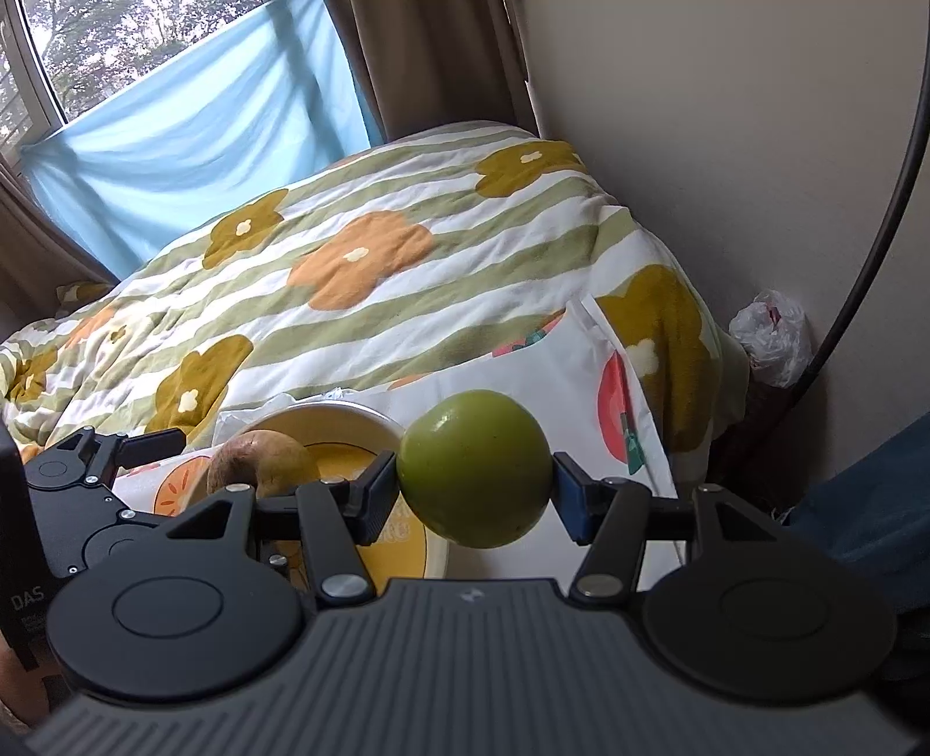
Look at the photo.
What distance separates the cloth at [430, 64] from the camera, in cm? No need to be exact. Approximately 110 cm
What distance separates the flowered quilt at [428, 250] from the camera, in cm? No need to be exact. Approximately 75 cm
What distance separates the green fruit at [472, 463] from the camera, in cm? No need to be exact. Approximately 12 cm
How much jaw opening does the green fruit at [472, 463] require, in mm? Approximately 46 mm
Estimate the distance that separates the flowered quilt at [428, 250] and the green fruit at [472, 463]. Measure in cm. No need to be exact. Approximately 68 cm
